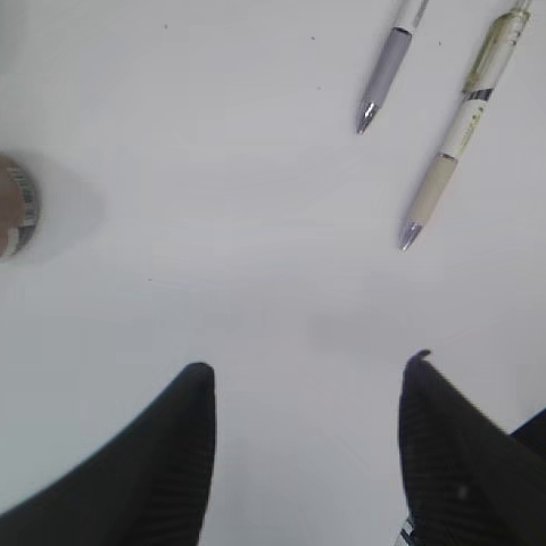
The gripper's remaining advance to be level with the pen located at [504, 34] is 0.214 m.
Relative to where the jaws point in the wrist view, the pen located at [504, 34] is 0.074 m up.
The sideways correction needed to align the end effector with the pen located at [504, 34] is 0.103 m right.
